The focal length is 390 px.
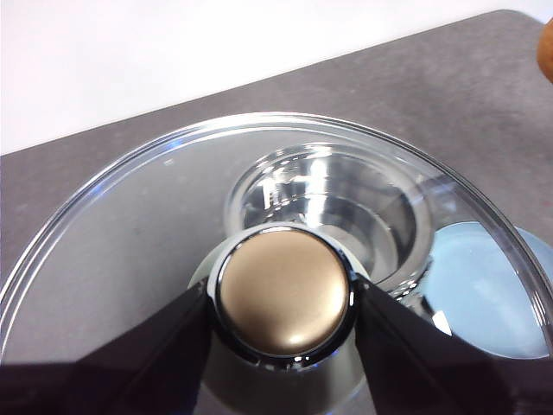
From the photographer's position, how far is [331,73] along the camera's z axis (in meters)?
0.858

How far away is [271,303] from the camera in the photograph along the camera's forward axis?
0.348 feet

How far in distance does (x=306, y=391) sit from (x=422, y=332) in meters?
0.040

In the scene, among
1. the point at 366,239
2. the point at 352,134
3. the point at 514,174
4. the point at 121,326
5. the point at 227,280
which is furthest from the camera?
the point at 514,174

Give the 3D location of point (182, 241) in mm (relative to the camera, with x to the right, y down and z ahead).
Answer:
(-149, 50, 584)

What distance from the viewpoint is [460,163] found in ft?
2.212

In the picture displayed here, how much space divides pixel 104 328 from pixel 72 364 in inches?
20.22

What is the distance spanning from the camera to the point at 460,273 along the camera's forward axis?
0.536 m

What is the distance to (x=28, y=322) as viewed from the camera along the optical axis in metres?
0.526

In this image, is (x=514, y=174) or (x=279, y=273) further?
(x=514, y=174)

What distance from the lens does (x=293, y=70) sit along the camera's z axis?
87.1 cm

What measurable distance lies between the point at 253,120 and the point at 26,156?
716 mm

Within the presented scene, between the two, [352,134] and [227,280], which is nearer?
[227,280]

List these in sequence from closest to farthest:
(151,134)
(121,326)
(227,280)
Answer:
(227,280) → (121,326) → (151,134)

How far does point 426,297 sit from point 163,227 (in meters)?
0.390

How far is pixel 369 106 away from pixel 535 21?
22.07 inches

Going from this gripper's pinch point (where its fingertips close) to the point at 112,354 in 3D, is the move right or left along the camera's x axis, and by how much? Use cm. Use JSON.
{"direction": "left", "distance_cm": 3.5}

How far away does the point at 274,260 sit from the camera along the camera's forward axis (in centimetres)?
11.2

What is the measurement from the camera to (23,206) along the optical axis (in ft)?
2.170

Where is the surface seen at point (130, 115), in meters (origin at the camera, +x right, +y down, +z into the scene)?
(-0.311, -0.188, 0.800)

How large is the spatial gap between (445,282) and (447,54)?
59.5 cm

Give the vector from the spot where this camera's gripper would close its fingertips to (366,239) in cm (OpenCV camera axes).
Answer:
(10.0, 1.0, 33.5)

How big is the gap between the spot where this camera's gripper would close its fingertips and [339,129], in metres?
0.103

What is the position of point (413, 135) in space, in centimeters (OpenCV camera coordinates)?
(24.0, -13.4, 72.4)

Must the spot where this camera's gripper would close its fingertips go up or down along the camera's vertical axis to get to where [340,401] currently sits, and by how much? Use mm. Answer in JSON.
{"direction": "down", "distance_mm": 30}

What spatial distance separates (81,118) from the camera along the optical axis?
2.505 ft

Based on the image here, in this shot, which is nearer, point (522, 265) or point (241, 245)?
point (241, 245)
